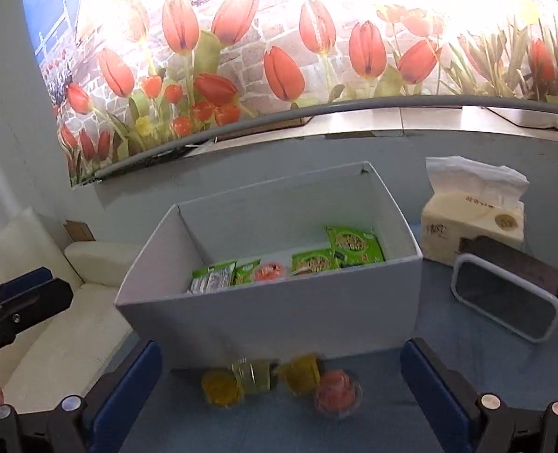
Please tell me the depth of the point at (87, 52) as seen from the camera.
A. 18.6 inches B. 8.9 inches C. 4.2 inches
A
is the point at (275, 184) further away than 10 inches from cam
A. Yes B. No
A
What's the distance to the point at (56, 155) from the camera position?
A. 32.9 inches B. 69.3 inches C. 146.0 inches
A
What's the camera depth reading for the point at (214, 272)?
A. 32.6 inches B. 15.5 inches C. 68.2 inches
B
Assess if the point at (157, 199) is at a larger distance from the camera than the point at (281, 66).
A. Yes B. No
A
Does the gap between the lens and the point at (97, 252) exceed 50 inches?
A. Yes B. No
B
